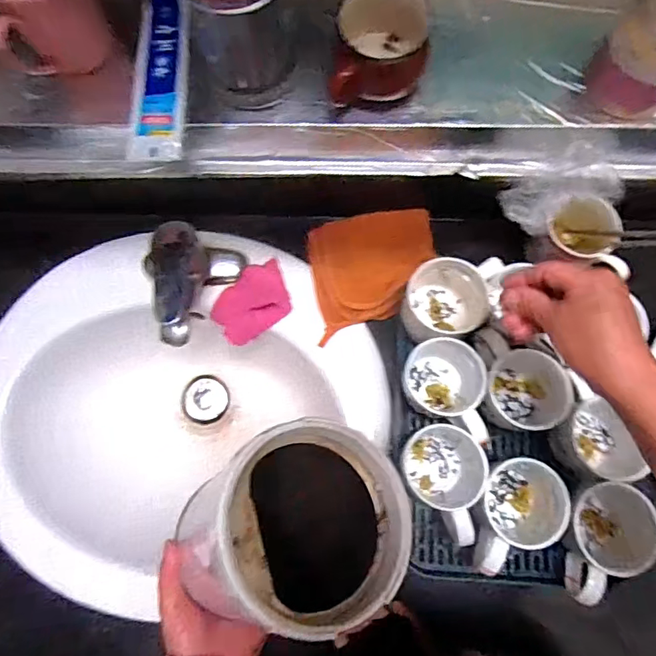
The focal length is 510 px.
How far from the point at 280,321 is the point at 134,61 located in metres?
0.313

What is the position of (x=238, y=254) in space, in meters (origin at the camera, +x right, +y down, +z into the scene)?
(-0.110, -0.091, 0.622)

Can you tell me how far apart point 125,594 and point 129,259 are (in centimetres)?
41.8

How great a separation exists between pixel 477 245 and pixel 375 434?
422 mm

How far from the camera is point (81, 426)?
636 millimetres

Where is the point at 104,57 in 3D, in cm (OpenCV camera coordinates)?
(-22.2, -26.8, 49.6)

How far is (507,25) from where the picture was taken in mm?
502

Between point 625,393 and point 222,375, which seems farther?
point 222,375

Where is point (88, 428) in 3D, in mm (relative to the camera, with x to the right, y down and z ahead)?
(-301, 126, 641)

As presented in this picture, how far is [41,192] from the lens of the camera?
32.84 inches

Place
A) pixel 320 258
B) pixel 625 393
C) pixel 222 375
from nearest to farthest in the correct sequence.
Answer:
pixel 625 393 < pixel 320 258 < pixel 222 375

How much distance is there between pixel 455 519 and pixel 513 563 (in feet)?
0.350

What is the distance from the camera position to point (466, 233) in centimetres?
85.3

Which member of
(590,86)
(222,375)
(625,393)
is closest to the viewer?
(625,393)

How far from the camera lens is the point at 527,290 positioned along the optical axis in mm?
403

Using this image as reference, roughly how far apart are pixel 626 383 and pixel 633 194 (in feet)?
1.618

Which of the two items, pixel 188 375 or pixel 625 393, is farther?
pixel 188 375

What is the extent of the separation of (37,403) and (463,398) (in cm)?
49.7

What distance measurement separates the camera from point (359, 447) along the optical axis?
36.0 centimetres

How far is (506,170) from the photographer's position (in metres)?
0.552

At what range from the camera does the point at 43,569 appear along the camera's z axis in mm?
546

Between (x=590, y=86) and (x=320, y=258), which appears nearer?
(x=590, y=86)

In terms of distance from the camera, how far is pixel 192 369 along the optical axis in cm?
74.2
